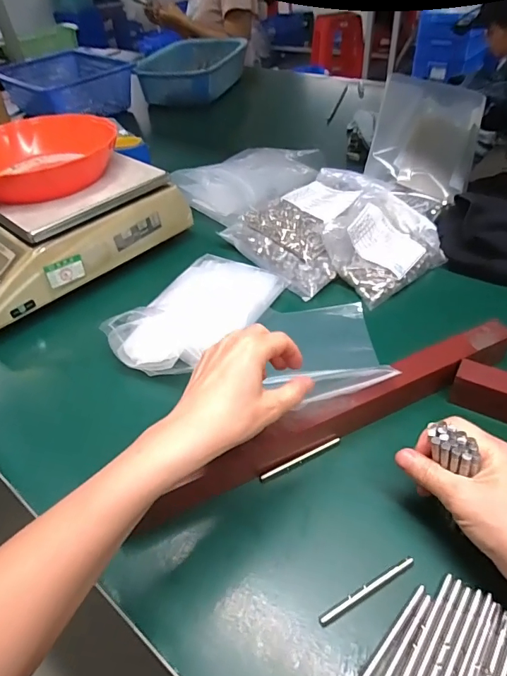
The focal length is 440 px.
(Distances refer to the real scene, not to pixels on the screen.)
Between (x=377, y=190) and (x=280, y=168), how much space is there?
0.25 m

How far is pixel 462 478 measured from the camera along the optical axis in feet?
0.97

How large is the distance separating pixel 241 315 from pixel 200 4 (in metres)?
1.50

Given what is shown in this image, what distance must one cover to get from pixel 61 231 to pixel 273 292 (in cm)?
26.5

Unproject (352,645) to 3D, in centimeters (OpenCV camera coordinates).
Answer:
(6.4, 19.8, 28.4)

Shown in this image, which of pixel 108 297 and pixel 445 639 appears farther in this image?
pixel 108 297

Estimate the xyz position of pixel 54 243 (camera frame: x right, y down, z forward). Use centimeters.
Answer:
(-23.8, -11.3, 52.7)

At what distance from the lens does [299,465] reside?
0.38 m

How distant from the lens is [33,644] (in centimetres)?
22.3

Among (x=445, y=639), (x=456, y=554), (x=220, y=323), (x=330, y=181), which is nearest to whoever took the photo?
(x=445, y=639)

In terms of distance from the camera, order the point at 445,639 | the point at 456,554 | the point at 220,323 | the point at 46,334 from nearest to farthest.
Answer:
the point at 445,639 → the point at 456,554 → the point at 220,323 → the point at 46,334

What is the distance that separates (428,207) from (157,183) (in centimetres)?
38.7

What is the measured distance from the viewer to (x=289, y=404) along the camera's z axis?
0.32m

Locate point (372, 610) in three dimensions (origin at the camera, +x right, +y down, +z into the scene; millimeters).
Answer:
(80, 184, 297)

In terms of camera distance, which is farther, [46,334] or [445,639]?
[46,334]

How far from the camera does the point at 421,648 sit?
27.7 cm

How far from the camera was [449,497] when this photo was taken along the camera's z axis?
0.29m

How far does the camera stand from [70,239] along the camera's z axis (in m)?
0.54

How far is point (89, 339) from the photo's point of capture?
57.8 centimetres

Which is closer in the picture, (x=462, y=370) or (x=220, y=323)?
(x=462, y=370)

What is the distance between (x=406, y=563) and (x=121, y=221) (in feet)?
1.63

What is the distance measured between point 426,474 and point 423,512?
0.179 feet

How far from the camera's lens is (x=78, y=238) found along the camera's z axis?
0.55m
